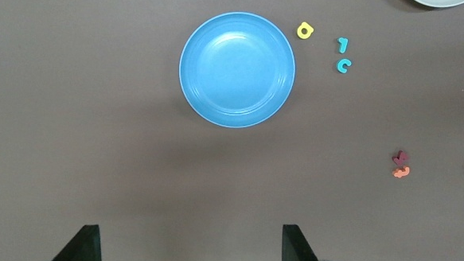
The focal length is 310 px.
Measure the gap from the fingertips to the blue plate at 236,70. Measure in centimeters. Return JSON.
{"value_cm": 40.8}
